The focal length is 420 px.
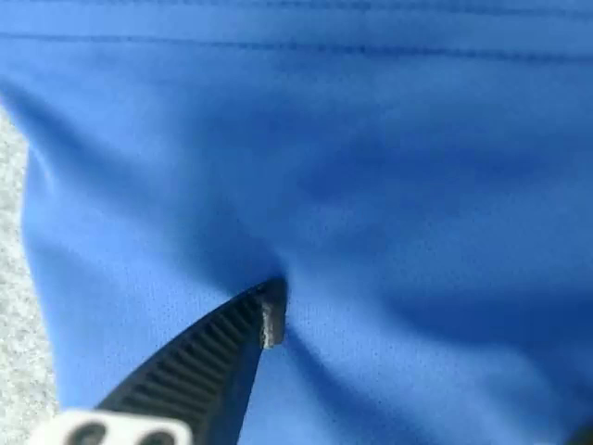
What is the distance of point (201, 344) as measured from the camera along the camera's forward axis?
99 millimetres

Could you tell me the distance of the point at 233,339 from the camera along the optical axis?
0.102 m

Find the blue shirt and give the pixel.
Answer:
(389, 185)

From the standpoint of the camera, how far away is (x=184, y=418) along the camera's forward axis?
7.9 centimetres

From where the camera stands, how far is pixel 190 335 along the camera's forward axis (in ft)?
0.330

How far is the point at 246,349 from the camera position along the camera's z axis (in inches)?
4.06

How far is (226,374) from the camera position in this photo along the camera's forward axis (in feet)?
0.302
